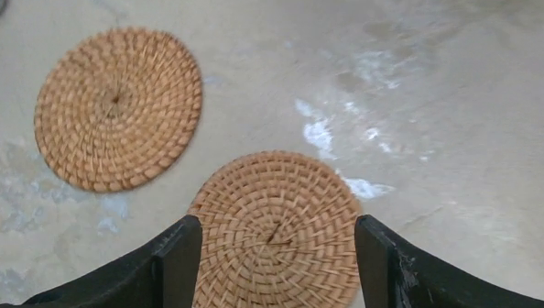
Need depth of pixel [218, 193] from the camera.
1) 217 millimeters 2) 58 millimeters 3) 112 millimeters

1) 217 millimeters

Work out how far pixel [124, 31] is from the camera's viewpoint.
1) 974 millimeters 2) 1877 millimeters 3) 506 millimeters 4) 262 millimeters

4) 262 millimeters

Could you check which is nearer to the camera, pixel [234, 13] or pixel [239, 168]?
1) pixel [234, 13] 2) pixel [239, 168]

2) pixel [239, 168]

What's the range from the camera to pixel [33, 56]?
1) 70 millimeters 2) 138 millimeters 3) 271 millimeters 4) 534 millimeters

3) 271 millimeters

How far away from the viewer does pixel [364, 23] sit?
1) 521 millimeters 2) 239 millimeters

2) 239 millimeters

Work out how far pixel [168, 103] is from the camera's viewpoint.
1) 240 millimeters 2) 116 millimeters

1) 240 millimeters

